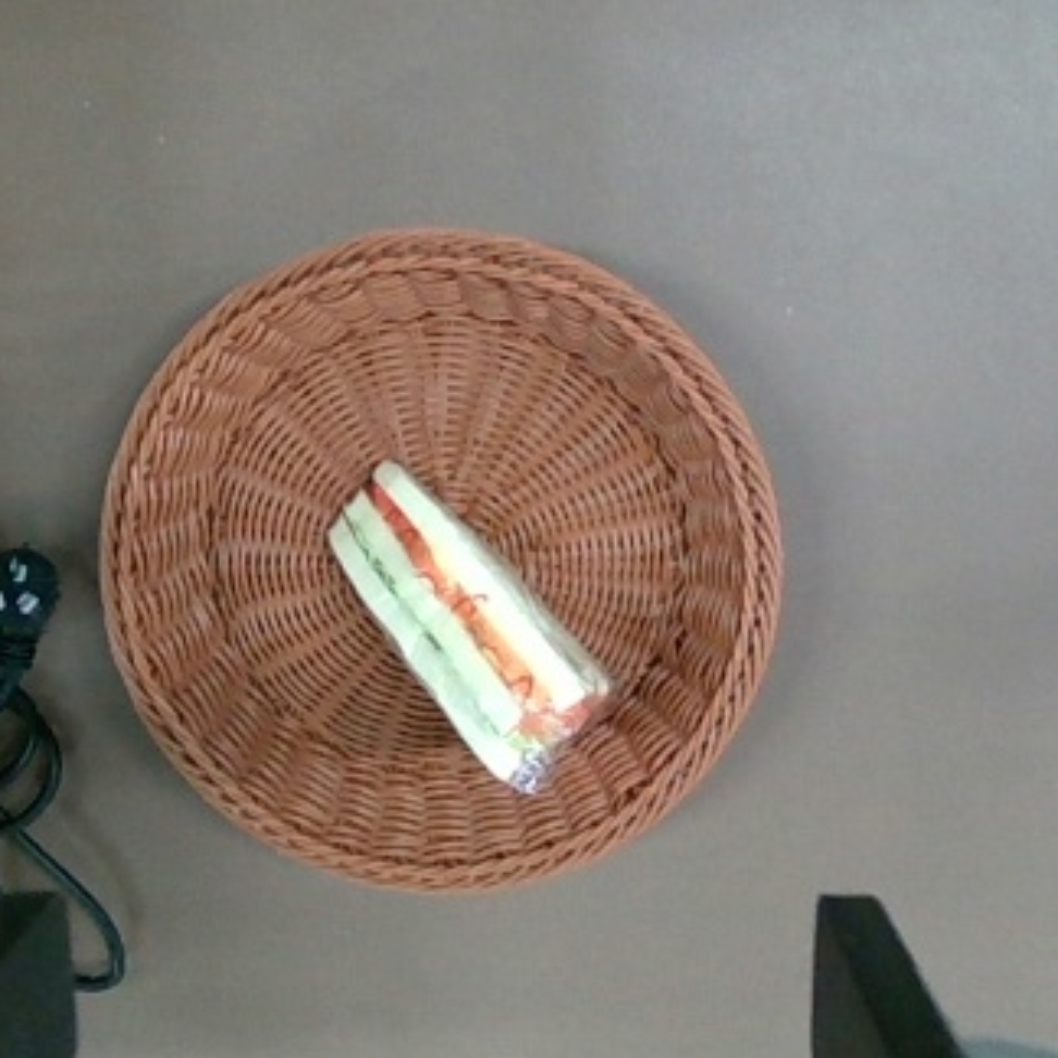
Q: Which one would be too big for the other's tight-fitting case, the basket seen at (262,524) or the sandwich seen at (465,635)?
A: The basket.
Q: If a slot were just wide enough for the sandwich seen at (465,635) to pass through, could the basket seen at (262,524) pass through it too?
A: No.
